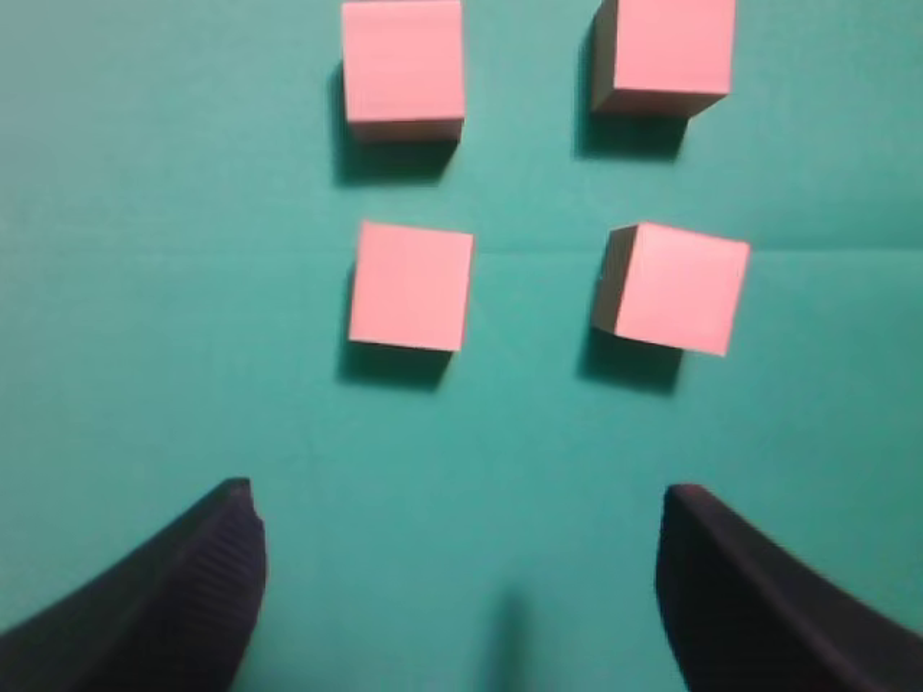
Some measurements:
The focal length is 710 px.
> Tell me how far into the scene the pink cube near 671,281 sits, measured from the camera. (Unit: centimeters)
~18.3 cm.
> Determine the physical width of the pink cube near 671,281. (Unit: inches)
~1.5 in.
